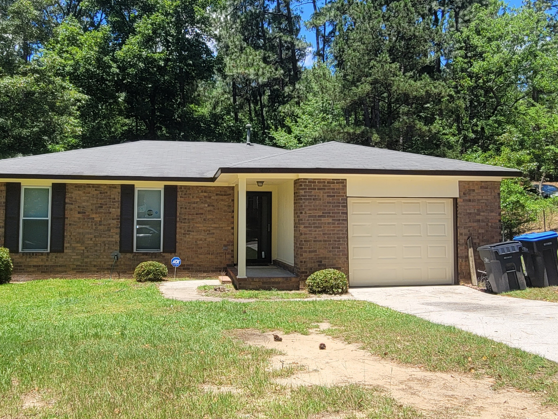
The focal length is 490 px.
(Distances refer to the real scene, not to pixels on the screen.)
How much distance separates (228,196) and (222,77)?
18759 mm

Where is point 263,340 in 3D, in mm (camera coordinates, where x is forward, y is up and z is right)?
(6216, -1605, -193)

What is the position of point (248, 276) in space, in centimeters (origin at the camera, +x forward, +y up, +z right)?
(1101, -148, -68)

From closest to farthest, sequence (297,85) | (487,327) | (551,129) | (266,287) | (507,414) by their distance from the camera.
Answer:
1. (507,414)
2. (487,327)
3. (266,287)
4. (551,129)
5. (297,85)

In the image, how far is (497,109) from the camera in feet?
86.3

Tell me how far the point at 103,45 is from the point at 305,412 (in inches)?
1070

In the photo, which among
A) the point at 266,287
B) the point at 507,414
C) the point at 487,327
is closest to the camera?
the point at 507,414

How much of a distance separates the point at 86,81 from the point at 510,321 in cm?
2484

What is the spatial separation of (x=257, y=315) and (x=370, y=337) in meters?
2.01

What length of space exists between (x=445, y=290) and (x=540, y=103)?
21079 mm

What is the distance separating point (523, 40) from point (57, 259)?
25154 millimetres

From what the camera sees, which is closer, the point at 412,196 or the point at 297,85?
the point at 412,196

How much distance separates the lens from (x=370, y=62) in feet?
73.5

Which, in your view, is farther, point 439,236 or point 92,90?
point 92,90

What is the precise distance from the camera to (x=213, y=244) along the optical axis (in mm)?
13384

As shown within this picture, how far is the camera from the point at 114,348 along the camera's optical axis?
5601mm

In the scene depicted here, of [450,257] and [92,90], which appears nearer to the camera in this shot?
[450,257]

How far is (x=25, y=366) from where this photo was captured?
15.7ft

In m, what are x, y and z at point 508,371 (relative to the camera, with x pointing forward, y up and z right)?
(4.97, -1.55, 2.20)

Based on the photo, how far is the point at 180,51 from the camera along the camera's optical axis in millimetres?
27572

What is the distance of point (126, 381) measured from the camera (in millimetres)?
4433

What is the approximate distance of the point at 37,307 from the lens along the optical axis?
8.42 m

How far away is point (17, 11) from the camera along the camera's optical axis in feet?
67.3
